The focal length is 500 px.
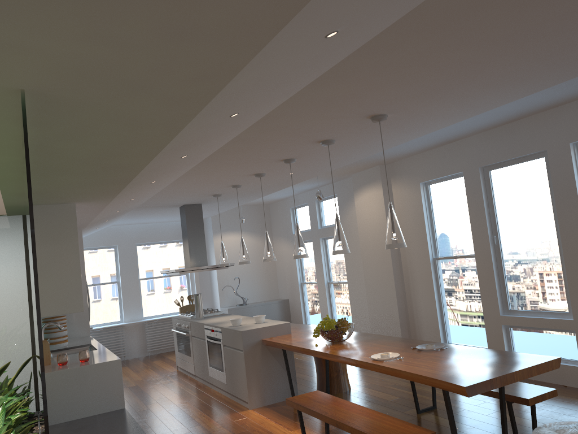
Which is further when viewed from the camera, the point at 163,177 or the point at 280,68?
the point at 163,177

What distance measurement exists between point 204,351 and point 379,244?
2840mm

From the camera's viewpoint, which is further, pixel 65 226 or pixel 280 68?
pixel 65 226

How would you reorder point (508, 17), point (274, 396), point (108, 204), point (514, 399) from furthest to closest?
point (274, 396), point (108, 204), point (514, 399), point (508, 17)

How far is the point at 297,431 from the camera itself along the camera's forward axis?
451 cm

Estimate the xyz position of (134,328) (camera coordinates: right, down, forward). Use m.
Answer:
(-2.94, 2.12, 9.53)

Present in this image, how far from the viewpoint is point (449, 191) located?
628cm

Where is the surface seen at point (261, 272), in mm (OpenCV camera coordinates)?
(-563, 1132, 10298)

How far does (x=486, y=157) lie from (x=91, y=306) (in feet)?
24.1

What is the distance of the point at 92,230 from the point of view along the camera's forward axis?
27.4 ft

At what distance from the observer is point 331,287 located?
8.77 m

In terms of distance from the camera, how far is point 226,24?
149 centimetres

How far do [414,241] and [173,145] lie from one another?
4516 millimetres

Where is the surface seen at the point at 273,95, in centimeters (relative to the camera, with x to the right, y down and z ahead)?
(-8, -66, 272)

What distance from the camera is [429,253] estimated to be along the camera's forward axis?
649cm

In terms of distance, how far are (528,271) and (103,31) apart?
5065 mm

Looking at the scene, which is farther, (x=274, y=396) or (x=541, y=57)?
(x=274, y=396)

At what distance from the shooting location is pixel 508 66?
2.95 m

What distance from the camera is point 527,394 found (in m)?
3.61

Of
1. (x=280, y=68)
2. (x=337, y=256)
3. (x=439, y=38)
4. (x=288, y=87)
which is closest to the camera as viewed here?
(x=280, y=68)

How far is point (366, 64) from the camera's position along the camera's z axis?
266cm

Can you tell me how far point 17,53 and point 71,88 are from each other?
1.07ft

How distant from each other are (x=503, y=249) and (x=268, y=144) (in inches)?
119
